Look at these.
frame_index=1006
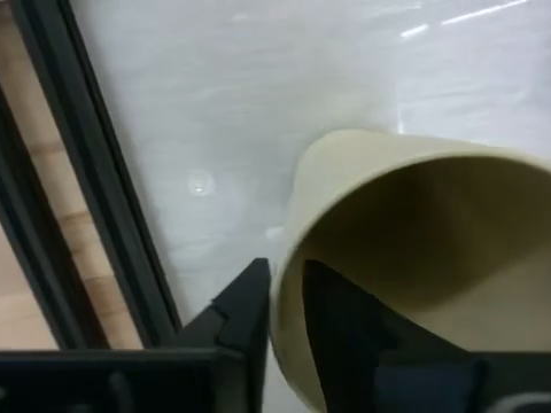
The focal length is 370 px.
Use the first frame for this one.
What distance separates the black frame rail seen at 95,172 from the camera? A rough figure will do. Approx. 20 cm
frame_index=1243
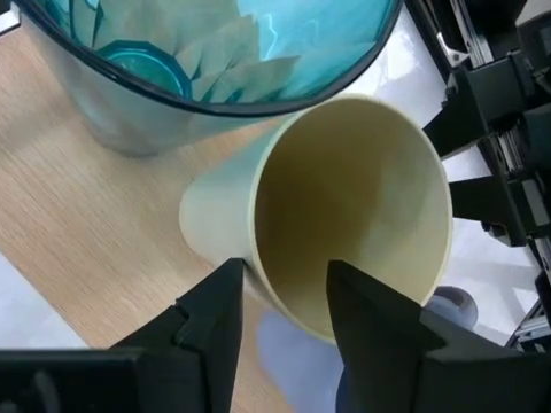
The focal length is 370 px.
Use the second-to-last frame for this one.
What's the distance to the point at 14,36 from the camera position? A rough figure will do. Approx. 19 cm
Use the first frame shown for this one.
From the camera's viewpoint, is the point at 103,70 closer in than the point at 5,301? Yes
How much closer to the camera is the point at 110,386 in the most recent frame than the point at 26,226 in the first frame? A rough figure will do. 17 cm
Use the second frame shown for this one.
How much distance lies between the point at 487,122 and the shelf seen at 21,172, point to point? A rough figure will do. Approx. 23 cm
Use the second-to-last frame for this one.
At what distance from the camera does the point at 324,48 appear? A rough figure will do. Approx. 19 cm
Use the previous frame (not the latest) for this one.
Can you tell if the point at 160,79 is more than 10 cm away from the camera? Yes
